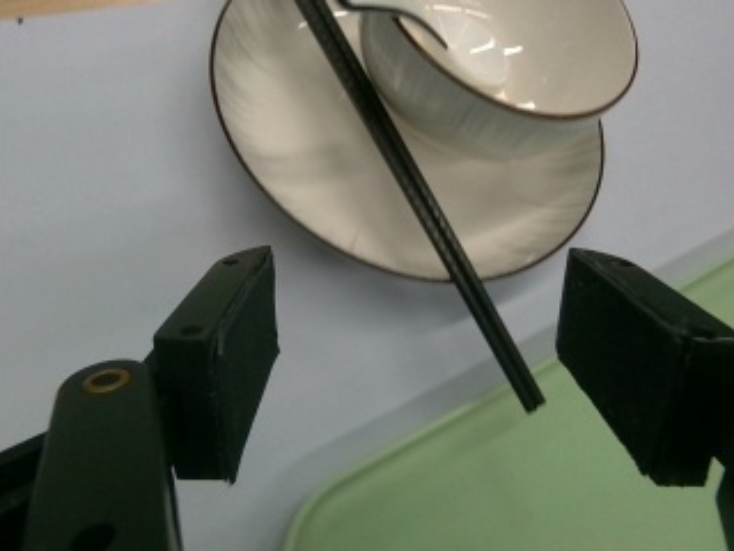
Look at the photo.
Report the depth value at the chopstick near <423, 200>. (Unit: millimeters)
Roughly 191 mm.
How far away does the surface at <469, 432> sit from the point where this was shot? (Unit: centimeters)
Roughly 19.8 cm.
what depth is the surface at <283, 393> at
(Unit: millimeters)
Roughly 188 mm.
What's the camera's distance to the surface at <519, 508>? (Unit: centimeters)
Roughly 19.3 cm.
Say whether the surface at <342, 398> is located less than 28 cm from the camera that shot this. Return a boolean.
True
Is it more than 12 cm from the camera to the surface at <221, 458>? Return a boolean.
False
